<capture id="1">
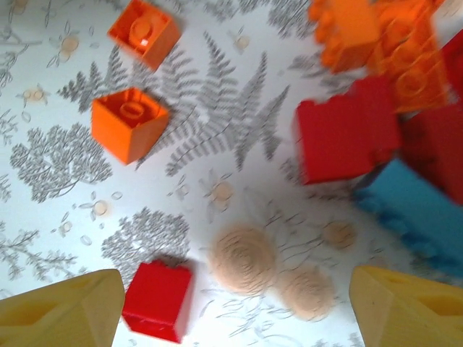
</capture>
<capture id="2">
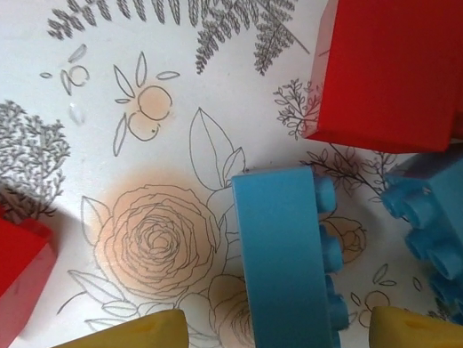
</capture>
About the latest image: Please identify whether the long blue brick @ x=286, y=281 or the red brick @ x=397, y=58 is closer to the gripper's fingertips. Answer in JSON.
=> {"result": "long blue brick"}
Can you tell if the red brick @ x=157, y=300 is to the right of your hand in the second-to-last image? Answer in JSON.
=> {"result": false}
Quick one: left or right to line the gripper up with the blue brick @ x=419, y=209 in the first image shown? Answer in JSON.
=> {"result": "right"}
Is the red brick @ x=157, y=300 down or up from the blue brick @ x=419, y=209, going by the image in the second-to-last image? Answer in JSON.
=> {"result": "down"}
